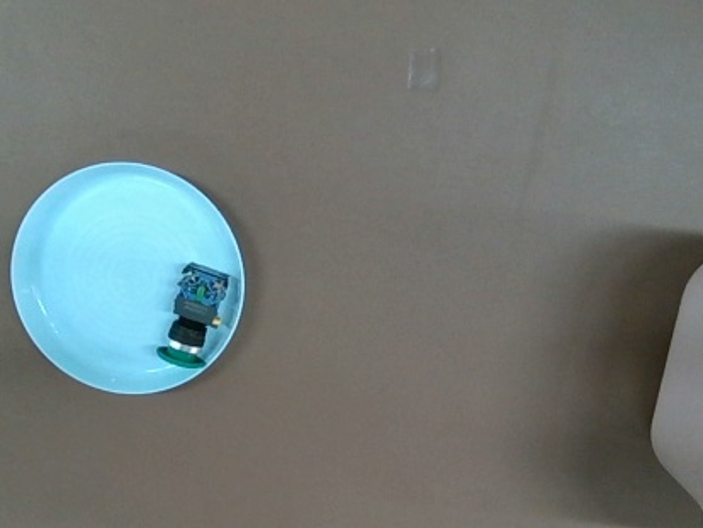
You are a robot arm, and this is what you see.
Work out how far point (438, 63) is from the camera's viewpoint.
It's about 0.510 meters away.
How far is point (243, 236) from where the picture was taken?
Point (243, 236) sits about 0.518 meters away.
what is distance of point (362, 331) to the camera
Point (362, 331) sits about 0.534 meters away.
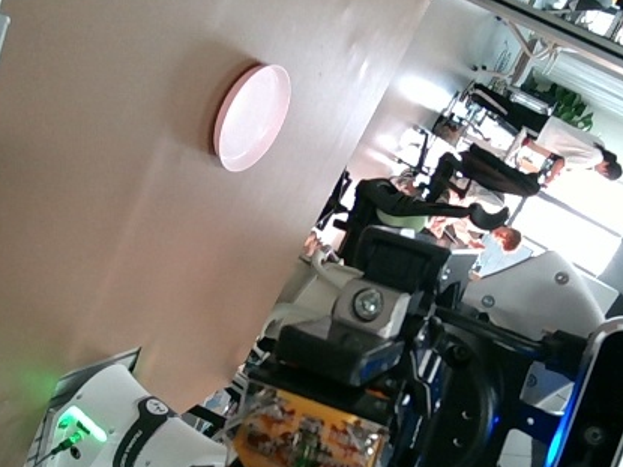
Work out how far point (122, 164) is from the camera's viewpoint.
It's about 0.744 meters away.
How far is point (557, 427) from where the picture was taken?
Point (557, 427) sits about 0.268 meters away.
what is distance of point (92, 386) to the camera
Point (92, 386) sits about 0.915 meters away.
